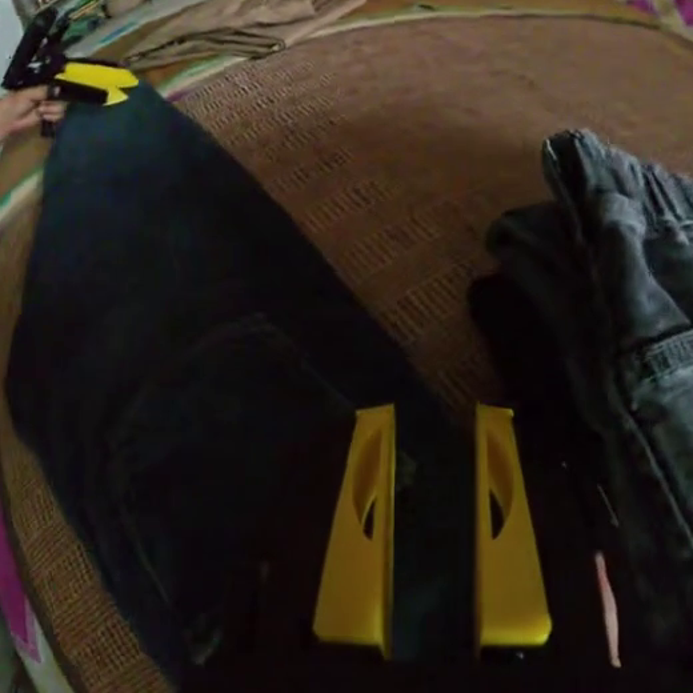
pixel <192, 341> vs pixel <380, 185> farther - pixel <380, 185>
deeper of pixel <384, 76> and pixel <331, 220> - pixel <384, 76>
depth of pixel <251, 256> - 29.7cm
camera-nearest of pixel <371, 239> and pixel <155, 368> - pixel <155, 368>
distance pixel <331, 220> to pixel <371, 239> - 4.2cm
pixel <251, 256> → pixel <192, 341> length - 8.0cm
